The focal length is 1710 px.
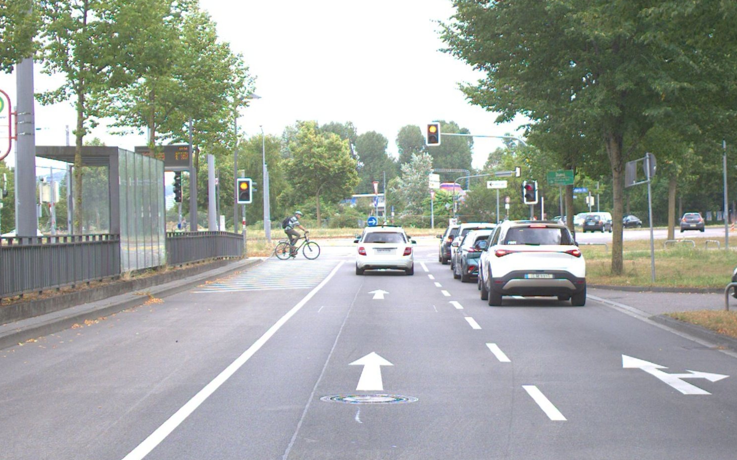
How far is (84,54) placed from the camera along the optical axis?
32937 millimetres

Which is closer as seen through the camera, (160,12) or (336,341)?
(336,341)

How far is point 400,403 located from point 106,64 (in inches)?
784

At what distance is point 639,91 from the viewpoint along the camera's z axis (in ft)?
137

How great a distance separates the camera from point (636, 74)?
41236mm

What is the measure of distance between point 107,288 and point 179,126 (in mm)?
14104

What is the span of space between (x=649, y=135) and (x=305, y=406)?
1153 inches

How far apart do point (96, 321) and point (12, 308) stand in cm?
300

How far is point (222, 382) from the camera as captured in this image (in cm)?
1666

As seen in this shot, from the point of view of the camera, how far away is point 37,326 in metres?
23.2

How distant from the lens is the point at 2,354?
2008 centimetres

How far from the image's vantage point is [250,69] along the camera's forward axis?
52842 mm

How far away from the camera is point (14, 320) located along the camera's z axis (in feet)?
76.1

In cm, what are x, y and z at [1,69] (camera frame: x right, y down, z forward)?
(-524, -228, 2455)

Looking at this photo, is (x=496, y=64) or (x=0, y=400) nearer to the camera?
(x=0, y=400)

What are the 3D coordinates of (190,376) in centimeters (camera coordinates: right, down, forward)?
(-180, 147, 1729)

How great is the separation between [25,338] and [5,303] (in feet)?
9.42

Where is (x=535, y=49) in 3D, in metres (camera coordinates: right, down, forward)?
(4.29, -4.61, 43.79)

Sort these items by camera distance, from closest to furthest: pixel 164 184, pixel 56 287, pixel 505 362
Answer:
1. pixel 505 362
2. pixel 56 287
3. pixel 164 184

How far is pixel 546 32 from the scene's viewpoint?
43416 mm

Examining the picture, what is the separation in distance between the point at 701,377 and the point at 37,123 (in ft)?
47.4

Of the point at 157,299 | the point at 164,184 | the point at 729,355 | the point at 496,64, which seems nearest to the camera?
the point at 729,355

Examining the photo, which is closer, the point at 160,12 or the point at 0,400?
the point at 0,400
